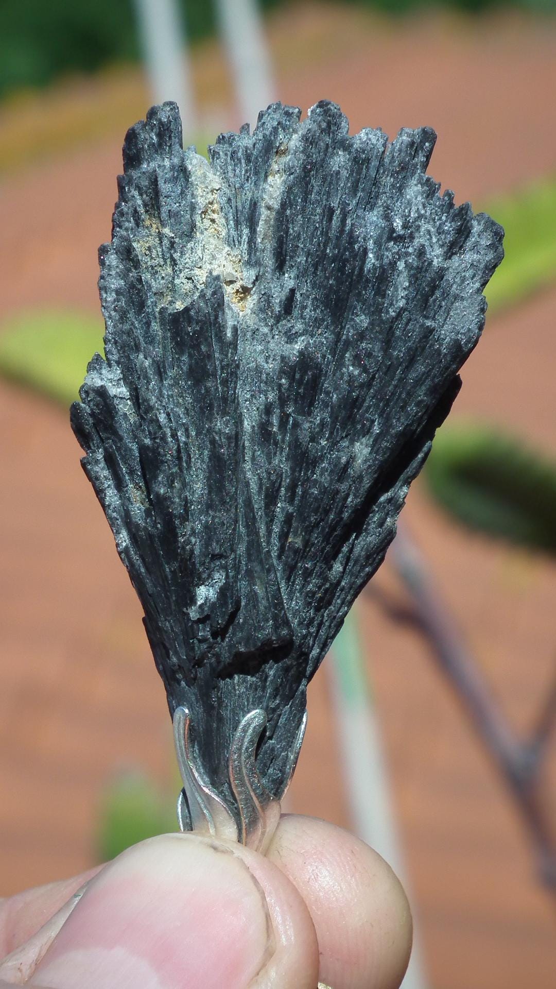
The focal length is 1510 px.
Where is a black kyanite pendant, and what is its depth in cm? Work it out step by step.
Location: (267, 410)
Opposite edges: (208, 826), (315, 108)
Size in pixels = √((315 - 208)² + (826 - 108)²) = 726 px
Real size ≈ 4.9 cm
Depth = focal length · real size / size in pixels = 1510 · 4.9 / 726 = 10.2 cm
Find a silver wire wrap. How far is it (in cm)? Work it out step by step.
Location: (241, 782)
Opposite edges: (185, 707), (247, 847)
Size in pixels = √((247 - 185)² + (847 - 707)²) = 153 px
Real size ≈ 1.1 cm
Depth = focal length · real size / size in pixels = 1510 · 1.1 / 153 = 10.9 cm
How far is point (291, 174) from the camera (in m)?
0.10
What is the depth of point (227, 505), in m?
0.10
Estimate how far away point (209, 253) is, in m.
0.10
